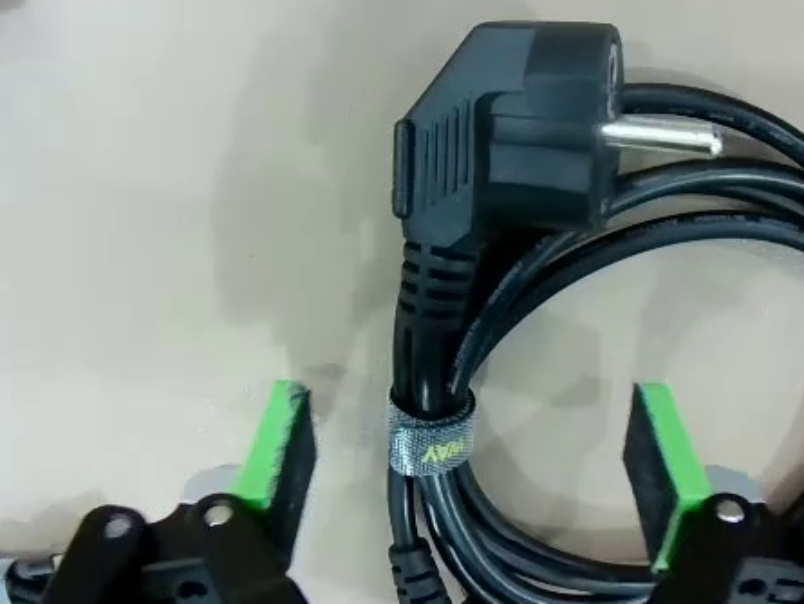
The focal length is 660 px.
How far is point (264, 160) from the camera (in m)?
0.134
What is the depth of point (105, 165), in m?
0.132
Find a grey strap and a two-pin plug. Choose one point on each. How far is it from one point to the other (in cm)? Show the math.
Grey strap: at (430, 436), depth: about 13.7 cm
Two-pin plug: at (517, 152), depth: about 10.8 cm
Difference across the image: about 5.8 cm
Depth difference = 13.7 - 10.8 = 2.9 cm
Distance = sqrt(difference across the image^2 + depth difference^2) = sqrt(5.8^2 + 2.9^2) = 6.5 cm
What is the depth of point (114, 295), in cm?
14.3
